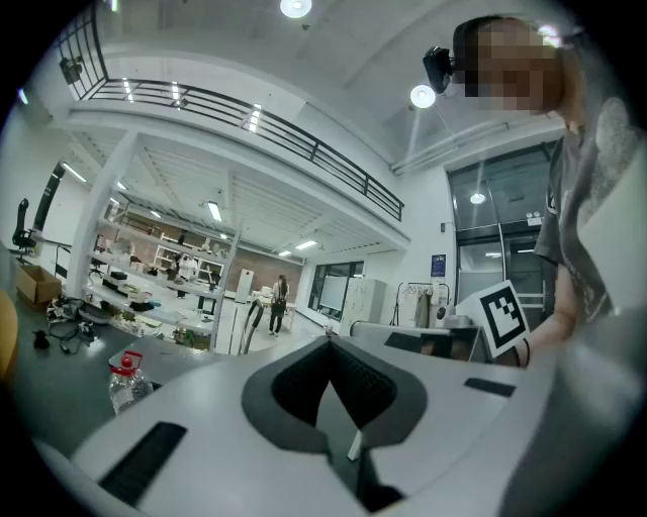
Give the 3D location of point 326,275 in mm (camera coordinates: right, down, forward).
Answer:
(5, 614, 5870)

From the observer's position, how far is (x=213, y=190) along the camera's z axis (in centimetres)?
271.6

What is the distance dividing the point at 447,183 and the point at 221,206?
543.0 cm

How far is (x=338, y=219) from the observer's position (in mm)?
3223

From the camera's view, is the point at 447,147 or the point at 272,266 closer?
the point at 447,147

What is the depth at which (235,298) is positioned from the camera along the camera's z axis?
219.80 inches

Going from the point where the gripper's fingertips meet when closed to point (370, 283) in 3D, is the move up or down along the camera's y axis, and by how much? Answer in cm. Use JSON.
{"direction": "down", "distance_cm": 50.8}

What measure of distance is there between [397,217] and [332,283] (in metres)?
3.32

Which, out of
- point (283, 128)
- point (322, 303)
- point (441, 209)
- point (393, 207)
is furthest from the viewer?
point (322, 303)

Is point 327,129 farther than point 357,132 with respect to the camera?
No

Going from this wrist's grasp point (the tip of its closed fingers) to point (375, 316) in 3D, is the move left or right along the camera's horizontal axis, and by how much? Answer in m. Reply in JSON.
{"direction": "right", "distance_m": 1.142}

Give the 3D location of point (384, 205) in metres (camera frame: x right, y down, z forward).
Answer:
(1.384, -1.274, 3.367)

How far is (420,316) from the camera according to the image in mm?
2291

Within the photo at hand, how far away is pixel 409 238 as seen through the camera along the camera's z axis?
10.827 ft

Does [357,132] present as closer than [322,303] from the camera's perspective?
Yes

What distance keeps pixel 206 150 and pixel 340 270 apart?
16.411 ft

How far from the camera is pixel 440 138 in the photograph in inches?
104.51

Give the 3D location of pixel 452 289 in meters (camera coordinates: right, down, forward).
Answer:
(2.320, 0.552, 2.316)

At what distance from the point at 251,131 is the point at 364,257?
398.5cm

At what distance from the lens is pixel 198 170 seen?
2.09 meters

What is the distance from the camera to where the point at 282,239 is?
5.14 metres

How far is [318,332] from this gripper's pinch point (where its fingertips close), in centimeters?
502.5

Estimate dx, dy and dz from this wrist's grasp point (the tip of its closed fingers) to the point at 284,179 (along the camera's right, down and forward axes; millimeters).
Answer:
(-570, -1147, 1795)

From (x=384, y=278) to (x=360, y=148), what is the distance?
10.653 feet

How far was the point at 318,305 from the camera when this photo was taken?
578.9cm

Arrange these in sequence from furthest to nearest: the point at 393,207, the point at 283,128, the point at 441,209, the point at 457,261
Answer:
the point at 393,207, the point at 441,209, the point at 457,261, the point at 283,128

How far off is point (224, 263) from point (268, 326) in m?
3.06
